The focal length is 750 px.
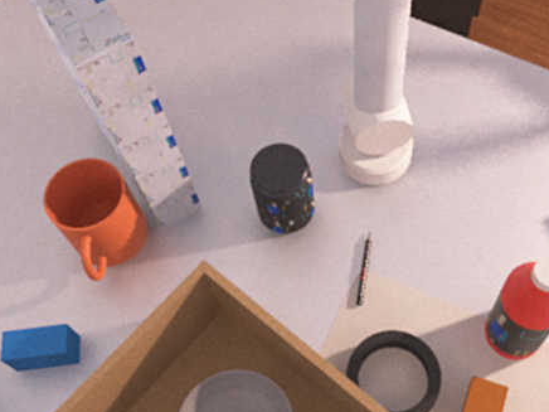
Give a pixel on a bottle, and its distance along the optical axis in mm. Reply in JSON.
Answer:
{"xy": [529, 308], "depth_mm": 688}

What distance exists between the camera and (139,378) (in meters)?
0.79

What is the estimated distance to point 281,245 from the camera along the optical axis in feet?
2.94

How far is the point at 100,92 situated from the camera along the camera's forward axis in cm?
67.8

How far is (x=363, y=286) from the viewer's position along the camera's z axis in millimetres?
853

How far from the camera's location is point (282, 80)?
100.7 cm

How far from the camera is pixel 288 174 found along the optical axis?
2.685 feet

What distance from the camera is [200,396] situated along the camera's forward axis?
2.449 feet

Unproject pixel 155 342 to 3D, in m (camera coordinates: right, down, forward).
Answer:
(-0.121, 0.139, 0.768)

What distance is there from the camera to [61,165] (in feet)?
3.21

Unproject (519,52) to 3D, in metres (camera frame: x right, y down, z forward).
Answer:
(0.627, -0.393, 1.892)
